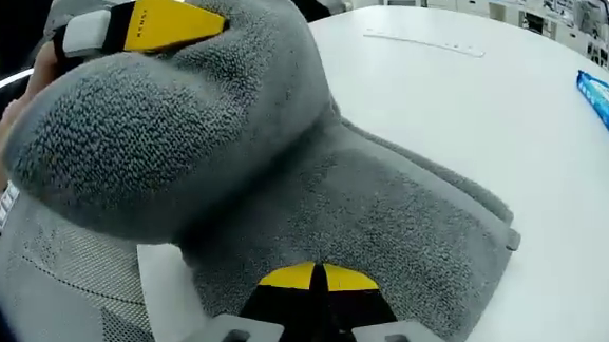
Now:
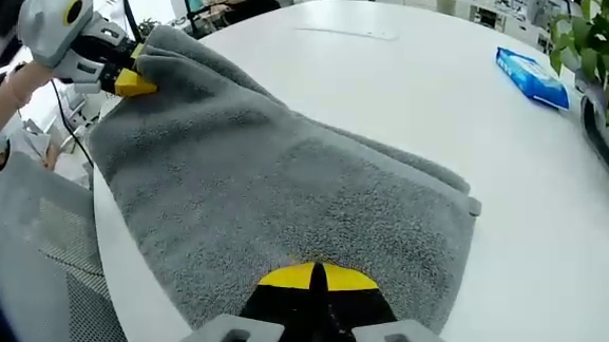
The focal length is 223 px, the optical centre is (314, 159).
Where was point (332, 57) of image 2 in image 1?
[428, 75]
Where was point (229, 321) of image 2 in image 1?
on the gripper
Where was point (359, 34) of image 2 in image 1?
[442, 47]
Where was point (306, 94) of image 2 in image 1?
[417, 125]
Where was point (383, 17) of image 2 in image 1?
[456, 27]
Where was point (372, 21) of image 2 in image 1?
[447, 32]
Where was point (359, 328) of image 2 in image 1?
on the gripper
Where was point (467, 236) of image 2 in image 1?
moved
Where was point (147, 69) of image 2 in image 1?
moved
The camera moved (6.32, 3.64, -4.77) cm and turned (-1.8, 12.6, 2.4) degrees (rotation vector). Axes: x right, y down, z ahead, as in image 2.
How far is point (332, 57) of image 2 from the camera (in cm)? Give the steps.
Match in image 1: (428, 75)
Lens distortion: too large to triangulate
Estimated depth ~ 34.5 cm
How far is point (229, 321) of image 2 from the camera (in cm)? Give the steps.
Match in image 1: it moves with the camera, so can't triangulate
Estimated depth ~ 5.5 cm
